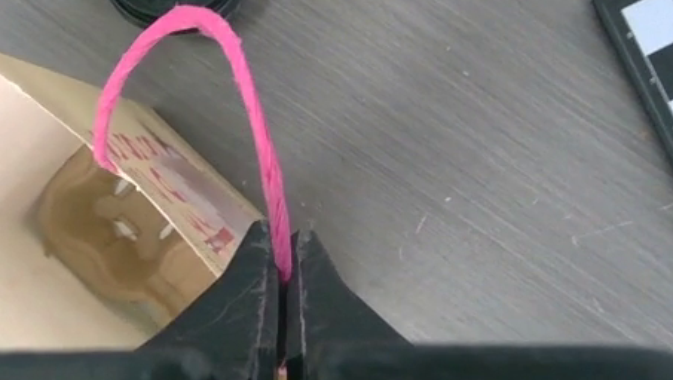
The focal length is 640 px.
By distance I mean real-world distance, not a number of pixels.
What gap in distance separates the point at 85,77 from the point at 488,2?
0.298 m

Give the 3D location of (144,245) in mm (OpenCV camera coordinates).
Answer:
(-126, 36, 417)

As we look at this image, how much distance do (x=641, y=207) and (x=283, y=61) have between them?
0.279 m

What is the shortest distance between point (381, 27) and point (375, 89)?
46 millimetres

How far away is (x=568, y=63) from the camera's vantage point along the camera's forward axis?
1.542 ft

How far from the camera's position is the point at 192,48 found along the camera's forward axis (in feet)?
1.499

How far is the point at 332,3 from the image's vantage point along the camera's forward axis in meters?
0.461

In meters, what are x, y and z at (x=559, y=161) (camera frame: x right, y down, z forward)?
(0.160, -0.021, 0.472)

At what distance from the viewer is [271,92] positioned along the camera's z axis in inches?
18.16

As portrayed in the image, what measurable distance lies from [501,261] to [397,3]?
20.1 centimetres

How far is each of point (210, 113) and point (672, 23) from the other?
0.329 meters

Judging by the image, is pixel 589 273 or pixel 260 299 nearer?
pixel 260 299

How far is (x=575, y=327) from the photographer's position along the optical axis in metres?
0.477

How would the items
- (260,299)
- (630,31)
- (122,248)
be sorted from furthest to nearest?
1. (630,31)
2. (122,248)
3. (260,299)

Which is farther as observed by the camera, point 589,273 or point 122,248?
point 589,273

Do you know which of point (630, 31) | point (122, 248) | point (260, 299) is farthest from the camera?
point (630, 31)

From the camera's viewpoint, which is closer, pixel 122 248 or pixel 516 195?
pixel 122 248

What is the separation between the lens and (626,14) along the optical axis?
17.67 inches

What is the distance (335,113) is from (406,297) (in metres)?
0.142

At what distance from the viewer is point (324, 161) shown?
0.465 m

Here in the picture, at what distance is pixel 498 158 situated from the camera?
47.0 centimetres

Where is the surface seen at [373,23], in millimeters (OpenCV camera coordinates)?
(27, -121, 463)

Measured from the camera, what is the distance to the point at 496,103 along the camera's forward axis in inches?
18.46
